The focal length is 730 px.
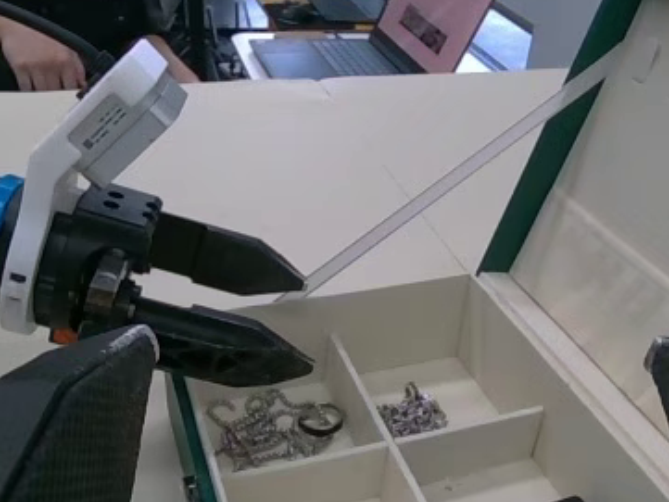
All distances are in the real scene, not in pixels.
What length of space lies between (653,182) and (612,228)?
28 mm

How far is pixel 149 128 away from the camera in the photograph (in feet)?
0.851

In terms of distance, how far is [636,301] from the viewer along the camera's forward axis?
0.316m

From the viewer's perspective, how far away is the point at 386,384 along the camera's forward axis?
1.265 ft

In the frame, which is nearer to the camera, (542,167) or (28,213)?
(28,213)

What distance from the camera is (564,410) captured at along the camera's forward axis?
31.8 cm

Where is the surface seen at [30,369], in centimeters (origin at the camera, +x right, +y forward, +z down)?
(-3.4, 8.0, 1.3)

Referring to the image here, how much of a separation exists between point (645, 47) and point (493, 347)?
0.159 metres

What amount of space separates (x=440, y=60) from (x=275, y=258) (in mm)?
877

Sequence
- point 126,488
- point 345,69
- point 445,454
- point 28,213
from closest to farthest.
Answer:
point 126,488
point 28,213
point 445,454
point 345,69

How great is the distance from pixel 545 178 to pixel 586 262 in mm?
52

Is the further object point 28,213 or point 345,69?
point 345,69

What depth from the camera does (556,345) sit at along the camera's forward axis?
34.6 centimetres

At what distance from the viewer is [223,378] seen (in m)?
0.287

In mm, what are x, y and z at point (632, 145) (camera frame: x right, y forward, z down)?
(138, 334, -48)

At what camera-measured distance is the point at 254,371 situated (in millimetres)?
289

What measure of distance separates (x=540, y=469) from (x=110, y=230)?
221 mm

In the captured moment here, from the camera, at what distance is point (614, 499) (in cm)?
28.9

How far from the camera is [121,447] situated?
0.286 feet

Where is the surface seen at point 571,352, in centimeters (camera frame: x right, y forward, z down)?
(11.3, 34.1, 4.9)

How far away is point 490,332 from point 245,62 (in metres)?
0.945

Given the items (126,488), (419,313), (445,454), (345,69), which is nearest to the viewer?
(126,488)

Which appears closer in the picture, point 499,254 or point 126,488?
point 126,488
